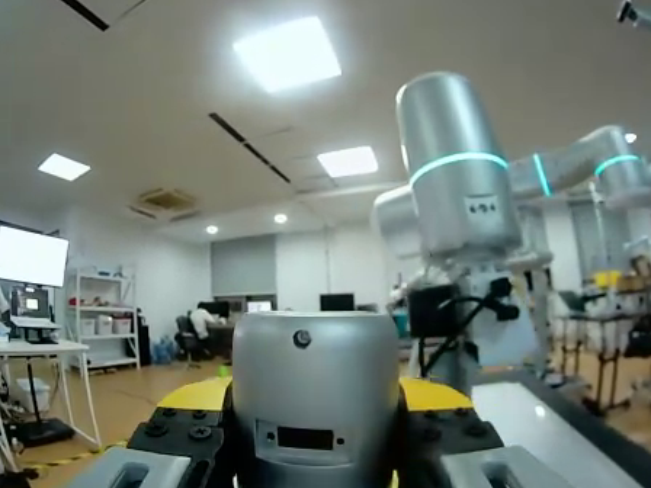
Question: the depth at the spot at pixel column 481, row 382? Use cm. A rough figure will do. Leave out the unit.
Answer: 66

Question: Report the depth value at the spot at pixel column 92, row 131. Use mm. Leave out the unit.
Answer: 2204

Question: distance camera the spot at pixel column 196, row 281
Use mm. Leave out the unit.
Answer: 5635

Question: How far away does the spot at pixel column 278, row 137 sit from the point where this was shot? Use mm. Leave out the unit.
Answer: 2925

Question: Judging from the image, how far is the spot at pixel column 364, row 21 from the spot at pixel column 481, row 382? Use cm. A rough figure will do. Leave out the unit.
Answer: 203

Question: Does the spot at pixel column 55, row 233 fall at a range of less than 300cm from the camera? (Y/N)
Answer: N

